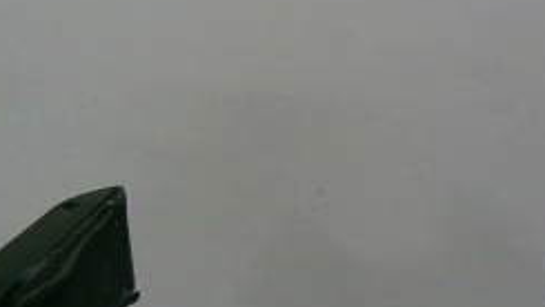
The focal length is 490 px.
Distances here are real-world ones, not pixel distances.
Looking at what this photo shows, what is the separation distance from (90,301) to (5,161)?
0.109 m

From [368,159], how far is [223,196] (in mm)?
47

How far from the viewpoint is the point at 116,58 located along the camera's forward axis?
187 mm

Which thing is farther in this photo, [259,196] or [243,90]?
[243,90]

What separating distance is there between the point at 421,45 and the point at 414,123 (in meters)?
0.038

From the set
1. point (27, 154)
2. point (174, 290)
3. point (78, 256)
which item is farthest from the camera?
point (27, 154)

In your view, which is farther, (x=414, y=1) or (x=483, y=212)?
(x=414, y=1)

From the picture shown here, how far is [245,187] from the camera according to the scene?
0.497ft

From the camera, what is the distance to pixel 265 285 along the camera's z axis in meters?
0.133

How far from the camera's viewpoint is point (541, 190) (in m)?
0.144

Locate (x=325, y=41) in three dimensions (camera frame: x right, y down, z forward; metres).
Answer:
(0.021, -0.042, 0.185)

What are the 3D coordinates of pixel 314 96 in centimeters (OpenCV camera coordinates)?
(1.5, -2.0, 17.0)

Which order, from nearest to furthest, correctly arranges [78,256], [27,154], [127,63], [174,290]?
1. [78,256]
2. [174,290]
3. [27,154]
4. [127,63]

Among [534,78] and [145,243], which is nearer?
[145,243]

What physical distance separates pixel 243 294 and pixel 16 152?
9.3 cm

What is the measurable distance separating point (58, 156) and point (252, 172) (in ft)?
0.212

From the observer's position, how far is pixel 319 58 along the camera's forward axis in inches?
7.11

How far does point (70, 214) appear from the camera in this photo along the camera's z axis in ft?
0.263

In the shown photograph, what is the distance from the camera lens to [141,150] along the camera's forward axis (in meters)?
0.162

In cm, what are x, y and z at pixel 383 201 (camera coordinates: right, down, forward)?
(3.4, 1.5, 14.5)

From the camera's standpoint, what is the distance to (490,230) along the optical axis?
138mm

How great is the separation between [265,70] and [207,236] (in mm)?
68

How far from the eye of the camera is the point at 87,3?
0.207m
